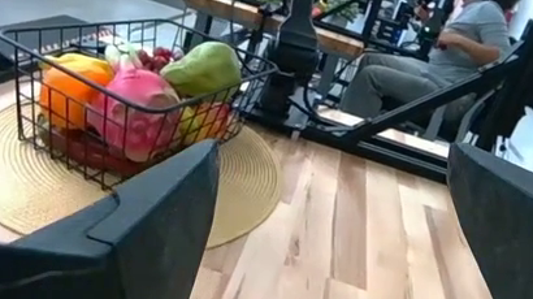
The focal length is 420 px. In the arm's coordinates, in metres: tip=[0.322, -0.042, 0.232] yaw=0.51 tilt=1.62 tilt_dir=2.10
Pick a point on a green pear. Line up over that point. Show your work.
Green pear: at (204, 65)
Going straight down, the gripper lands: below the image
Error right in the image ~ -0.104 m
Error up in the image ~ 0.387 m
Image right, in the arm's axes = (cos(yaw), sin(yaw)) = (cos(0.51), sin(0.51)) = (0.873, 0.488)
Image up, in the arm's axes = (-sin(yaw), cos(yaw)) = (-0.488, 0.873)
Move = error right * image right + error up * image up = -0.104 * (0.873, 0.488) + 0.387 * (-0.488, 0.873) = (-0.280, 0.287) m
New position = tip + move = (0.322, -0.042) + (-0.280, 0.287) = (0.042, 0.245) m
Distance to move = sqrt((-0.280)**2 + 0.287**2) = 0.401 m
Lined up to begin with (within 0.02 m)? 0.401 >= 0.02, so no
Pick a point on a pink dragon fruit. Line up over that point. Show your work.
Pink dragon fruit: at (130, 112)
Going straight down, the gripper lands: below the image
Error right in the image ~ -0.145 m
Error up in the image ~ 0.282 m
Image right, in the arm's axes = (cos(yaw), sin(yaw)) = (cos(0.51), sin(0.51)) = (0.873, 0.488)
Image up, in the arm's axes = (-sin(yaw), cos(yaw)) = (-0.488, 0.873)
Move = error right * image right + error up * image up = -0.145 * (0.873, 0.488) + 0.282 * (-0.488, 0.873) = (-0.264, 0.175) m
New position = tip + move = (0.322, -0.042) + (-0.264, 0.175) = (0.058, 0.133) m
Distance to move = sqrt((-0.264)**2 + 0.175**2) = 0.317 m
Lined up to begin with (within 0.02 m)? 0.317 >= 0.02, so no
